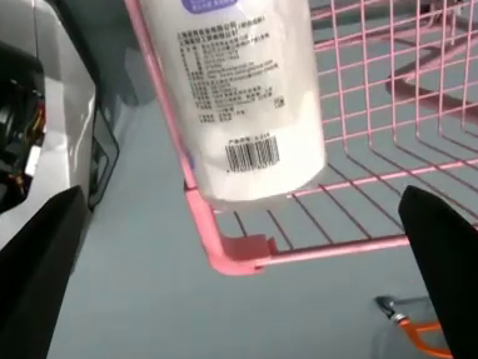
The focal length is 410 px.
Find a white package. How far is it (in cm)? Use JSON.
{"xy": [230, 34], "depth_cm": 18.1}
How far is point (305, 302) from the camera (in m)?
1.338
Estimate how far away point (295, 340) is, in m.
1.453
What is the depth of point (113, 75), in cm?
87.2
